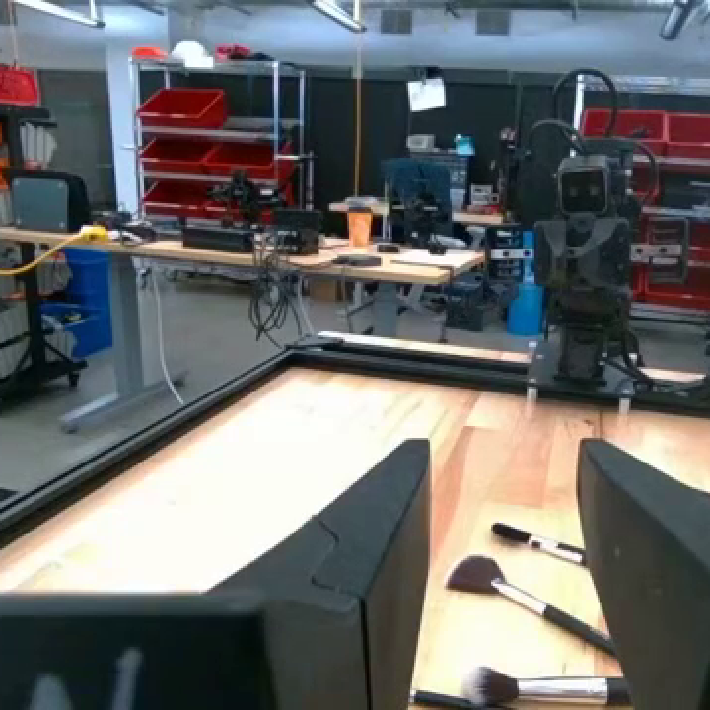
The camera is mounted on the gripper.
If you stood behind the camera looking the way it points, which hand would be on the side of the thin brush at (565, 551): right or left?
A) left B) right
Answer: B
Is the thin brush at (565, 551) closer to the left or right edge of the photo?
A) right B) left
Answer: A
